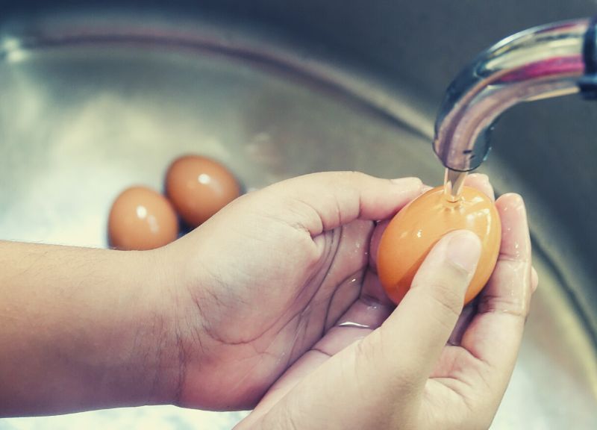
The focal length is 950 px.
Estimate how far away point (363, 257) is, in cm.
37.6
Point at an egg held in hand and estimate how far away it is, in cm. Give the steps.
Pixel: (430, 230)
Edges: (377, 264), (496, 212)
Size in the image = sqrt((496 - 377)**2 + (264 - 212)**2) = 130 px
Actual size ~ 4.5 cm
Depth = focal length * actual size / size in the image = 950 * 4.5 / 130 = 32.9 cm
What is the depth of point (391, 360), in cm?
28.6
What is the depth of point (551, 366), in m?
0.43
